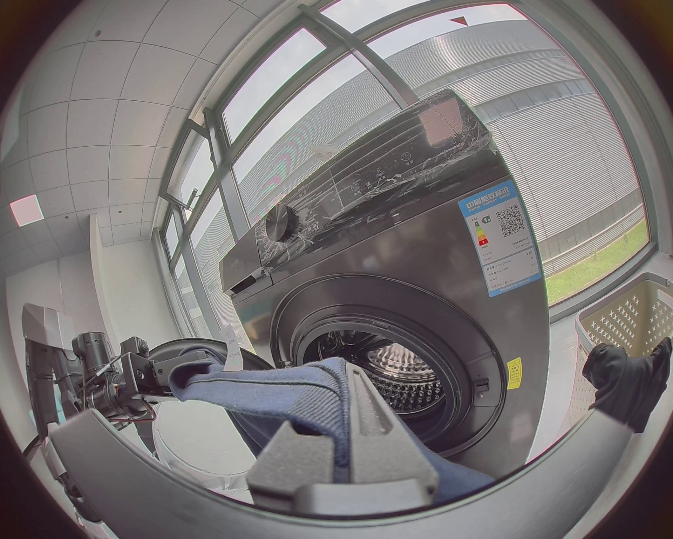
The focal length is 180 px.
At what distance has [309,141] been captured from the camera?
109.3cm

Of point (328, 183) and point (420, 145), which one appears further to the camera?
point (328, 183)

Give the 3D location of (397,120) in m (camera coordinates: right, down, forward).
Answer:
(0.069, -0.171, 0.168)

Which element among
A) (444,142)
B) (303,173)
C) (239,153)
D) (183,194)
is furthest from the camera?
(183,194)

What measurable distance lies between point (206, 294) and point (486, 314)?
2885 millimetres

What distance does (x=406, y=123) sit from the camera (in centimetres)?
16.3

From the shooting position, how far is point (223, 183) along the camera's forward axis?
4.534 feet

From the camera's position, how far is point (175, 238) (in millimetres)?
2453

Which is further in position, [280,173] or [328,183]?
[280,173]

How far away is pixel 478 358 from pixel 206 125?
259.3 cm

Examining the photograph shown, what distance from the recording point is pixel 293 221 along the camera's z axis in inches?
10.26

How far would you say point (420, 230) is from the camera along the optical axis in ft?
0.611

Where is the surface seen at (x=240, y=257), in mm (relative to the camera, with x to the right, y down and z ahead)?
(-205, -25, 360)

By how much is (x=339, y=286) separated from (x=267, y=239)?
0.496ft

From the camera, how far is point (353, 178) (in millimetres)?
206

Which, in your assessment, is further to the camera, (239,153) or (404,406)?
(239,153)

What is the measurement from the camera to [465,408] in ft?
0.659

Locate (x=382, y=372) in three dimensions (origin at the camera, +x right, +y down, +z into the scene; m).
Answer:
(0.154, 0.354, 0.560)

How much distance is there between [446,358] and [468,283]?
11.2 centimetres

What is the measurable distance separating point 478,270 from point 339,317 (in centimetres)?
19.8

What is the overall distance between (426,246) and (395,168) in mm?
92

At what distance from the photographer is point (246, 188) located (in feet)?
4.734

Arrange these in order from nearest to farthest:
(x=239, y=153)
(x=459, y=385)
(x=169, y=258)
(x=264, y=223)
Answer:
1. (x=459, y=385)
2. (x=264, y=223)
3. (x=239, y=153)
4. (x=169, y=258)
